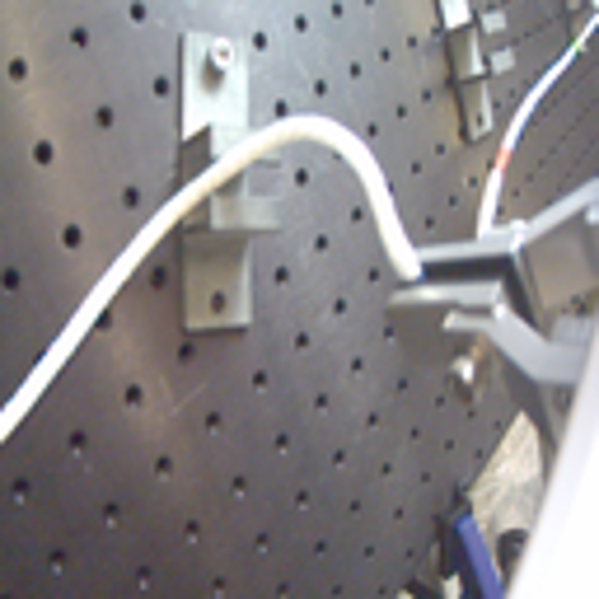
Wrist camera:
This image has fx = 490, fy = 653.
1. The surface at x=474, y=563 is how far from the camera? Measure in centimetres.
26.8 centimeters.
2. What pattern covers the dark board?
Rows of small round holes
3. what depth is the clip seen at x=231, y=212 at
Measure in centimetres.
16.4 centimeters.
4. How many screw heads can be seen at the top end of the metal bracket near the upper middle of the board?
There is one screw head there.
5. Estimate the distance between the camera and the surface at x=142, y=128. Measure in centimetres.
17.1 centimeters.
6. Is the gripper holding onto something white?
Yes, a white cable.
